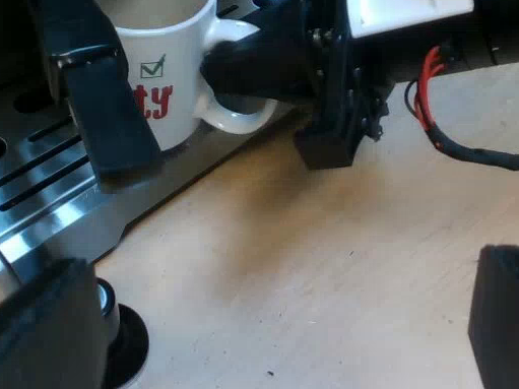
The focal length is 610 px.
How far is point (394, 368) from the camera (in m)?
0.355
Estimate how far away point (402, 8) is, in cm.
25.1
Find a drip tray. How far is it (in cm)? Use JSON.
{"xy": [22, 205], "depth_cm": 33.2}
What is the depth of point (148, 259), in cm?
38.2
